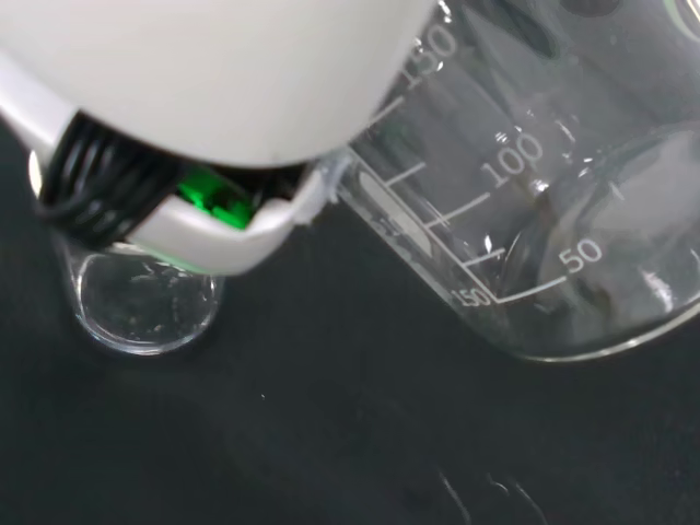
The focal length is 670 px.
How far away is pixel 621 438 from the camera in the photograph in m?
0.33

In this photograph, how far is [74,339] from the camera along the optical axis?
0.28 meters

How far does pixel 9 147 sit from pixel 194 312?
4.63 inches

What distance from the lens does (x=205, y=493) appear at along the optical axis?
26.9 cm

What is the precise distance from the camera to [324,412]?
0.971ft

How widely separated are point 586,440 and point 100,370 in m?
0.22

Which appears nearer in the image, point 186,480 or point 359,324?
point 186,480

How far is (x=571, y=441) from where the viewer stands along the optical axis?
0.32m

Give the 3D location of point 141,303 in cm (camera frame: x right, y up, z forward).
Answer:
(-9.3, -1.8, 29.4)

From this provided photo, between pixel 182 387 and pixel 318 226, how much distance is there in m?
0.10

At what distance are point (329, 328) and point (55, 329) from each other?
0.12 metres

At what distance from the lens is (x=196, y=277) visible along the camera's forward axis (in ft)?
1.00

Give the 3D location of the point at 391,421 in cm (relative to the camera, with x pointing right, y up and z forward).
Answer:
(1.7, -7.2, 30.2)

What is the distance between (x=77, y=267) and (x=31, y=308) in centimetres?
2.5

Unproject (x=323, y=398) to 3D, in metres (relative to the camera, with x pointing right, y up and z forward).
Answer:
(-0.013, -0.061, 0.299)

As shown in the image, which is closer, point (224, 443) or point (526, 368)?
point (224, 443)

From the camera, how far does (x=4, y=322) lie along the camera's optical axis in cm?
27.9

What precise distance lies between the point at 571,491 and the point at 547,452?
20mm

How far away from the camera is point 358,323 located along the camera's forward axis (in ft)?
1.05

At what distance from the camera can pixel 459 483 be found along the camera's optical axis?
0.30m

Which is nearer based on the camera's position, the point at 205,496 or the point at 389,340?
the point at 205,496
